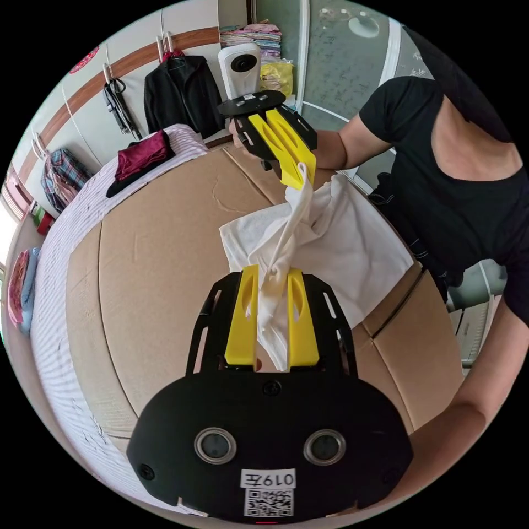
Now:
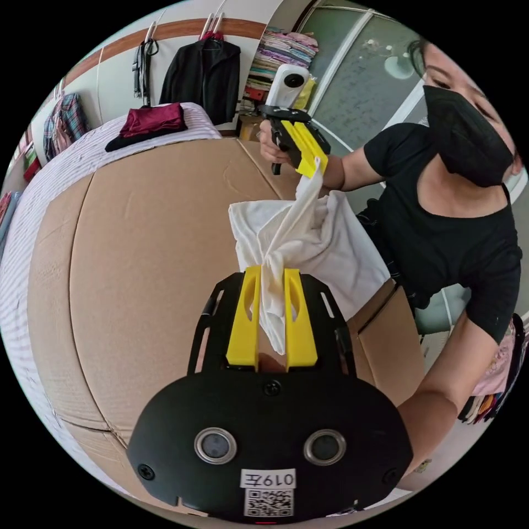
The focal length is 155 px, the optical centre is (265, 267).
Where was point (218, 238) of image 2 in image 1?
[214, 264]
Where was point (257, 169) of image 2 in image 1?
[245, 177]
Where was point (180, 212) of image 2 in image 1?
[178, 245]
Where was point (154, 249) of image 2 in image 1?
[162, 286]
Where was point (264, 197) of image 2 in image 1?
[254, 208]
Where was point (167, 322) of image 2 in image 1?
[183, 348]
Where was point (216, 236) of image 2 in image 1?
[212, 262]
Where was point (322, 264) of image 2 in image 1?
[325, 269]
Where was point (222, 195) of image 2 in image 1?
[214, 217]
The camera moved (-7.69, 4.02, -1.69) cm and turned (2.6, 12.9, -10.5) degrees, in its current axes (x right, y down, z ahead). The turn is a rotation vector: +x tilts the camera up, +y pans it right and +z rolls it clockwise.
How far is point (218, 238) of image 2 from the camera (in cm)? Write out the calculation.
In image 1: (214, 264)
Lens distortion: small
With the camera's turn undone = (214, 264) rotated by (-2.6, -12.9, 10.5) degrees = (173, 257)
Parallax in x = 173 - 218 = -45 px
Pixels from centre = 173 - 265 = -92 px
Depth = (focal length * move right - pixels from centre * move ahead) / parallax = (155 * (-7.69) - (-92) * (-1.69)) / (-45) = (-1191.95 - 155.48) / (-45) = -1347.43 / (-45) = 29.9 cm
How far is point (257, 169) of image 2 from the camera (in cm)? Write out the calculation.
In image 1: (245, 177)
Lens distortion: too large to triangulate
Depth by eye ≈ 41.7 cm
